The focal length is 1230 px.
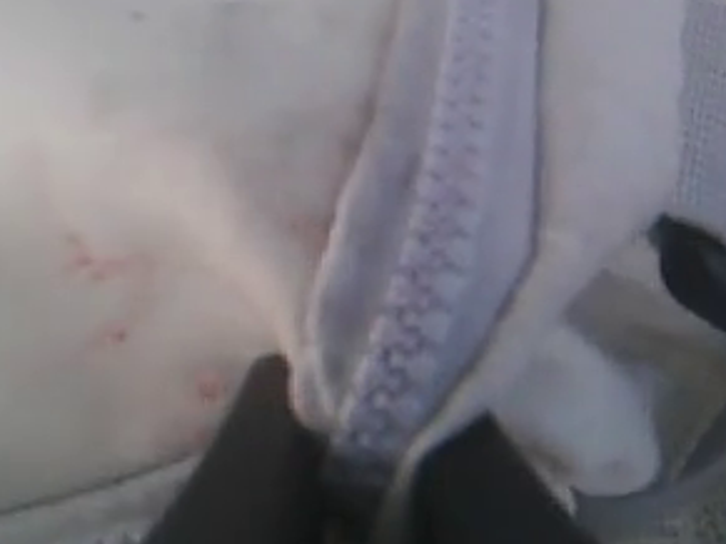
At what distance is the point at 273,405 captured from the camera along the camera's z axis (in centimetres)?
10.8

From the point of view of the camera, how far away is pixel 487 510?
3.50 inches

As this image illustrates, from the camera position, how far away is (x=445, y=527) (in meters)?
0.088

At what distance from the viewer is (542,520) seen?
0.088 metres

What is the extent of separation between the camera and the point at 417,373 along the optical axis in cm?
8.7

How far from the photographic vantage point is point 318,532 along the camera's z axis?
0.093 meters

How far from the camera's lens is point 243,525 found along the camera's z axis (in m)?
0.088
